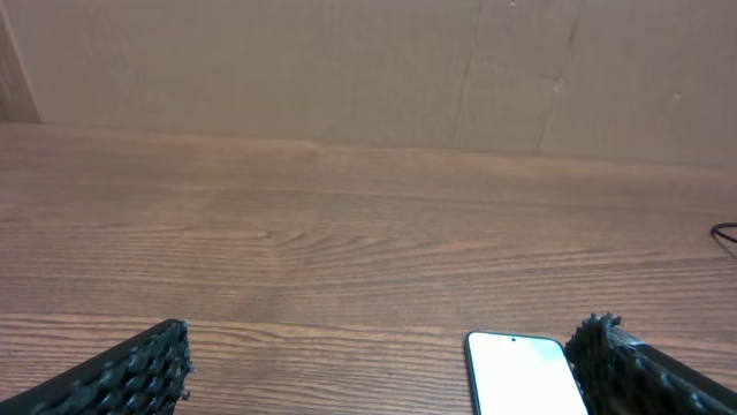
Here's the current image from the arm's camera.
Robot, how far forward along the approach axis is the phone at pixel <523, 382> from your fingertips? Round it.
Answer:
11 centimeters
Vertically, in the gripper's view, how far is the phone at pixel <523, 382> from the jaws' center line? Round it.
Answer:
Down 15 centimeters
Give me the side offset to the phone at pixel <523, 382>, measured from the fingertips. Round it.
Answer:
Right 11 centimeters
